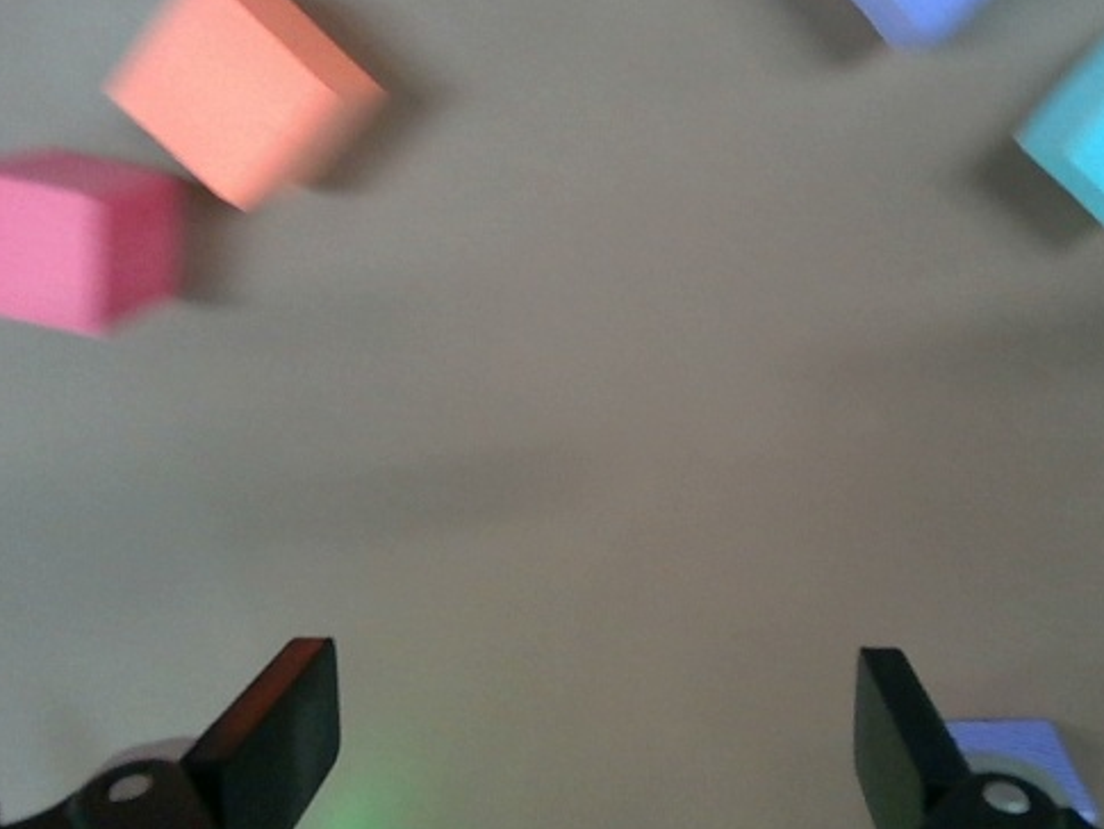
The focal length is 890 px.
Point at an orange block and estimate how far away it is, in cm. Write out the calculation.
Pixel: (233, 78)
Edge pixels: (176, 158), (305, 17)
Size in the image = sqrt((305 - 176)^2 + (158 - 17)^2) = 191 px
Real size: about 7.7 cm
Depth = focal length * real size / size in the image = 890 * 7.7 / 191 = 35.9 cm
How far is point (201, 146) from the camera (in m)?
0.34
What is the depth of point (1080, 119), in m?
0.33
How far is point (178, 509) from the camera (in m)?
0.46
